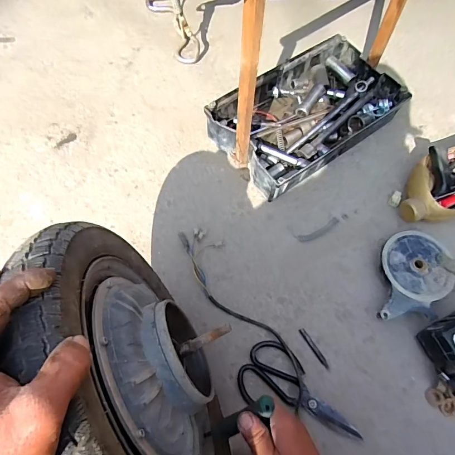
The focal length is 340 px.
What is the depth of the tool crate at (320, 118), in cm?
68.7
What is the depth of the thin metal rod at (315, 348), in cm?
56.2
